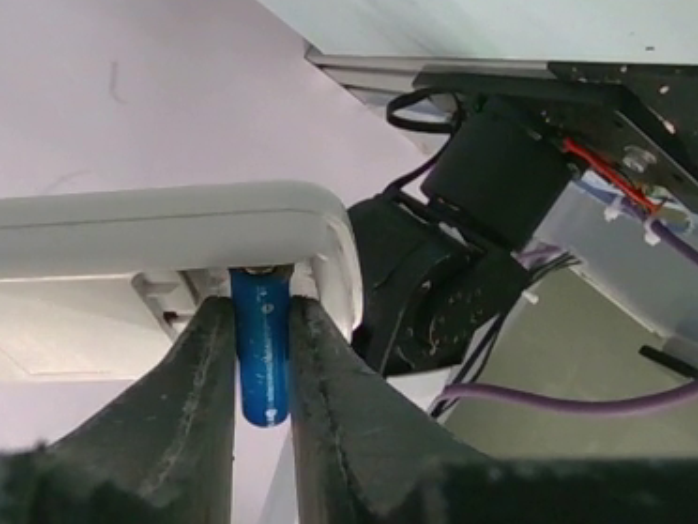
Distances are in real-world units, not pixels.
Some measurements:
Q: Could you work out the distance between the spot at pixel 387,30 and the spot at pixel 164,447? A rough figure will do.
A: ~17 inches.
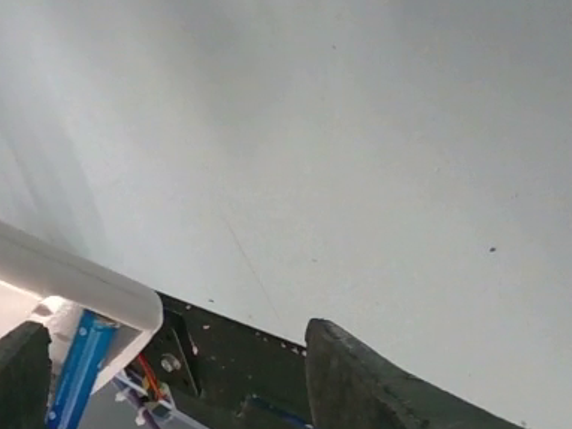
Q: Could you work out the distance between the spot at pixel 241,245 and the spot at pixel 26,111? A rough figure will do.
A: ~8 inches.
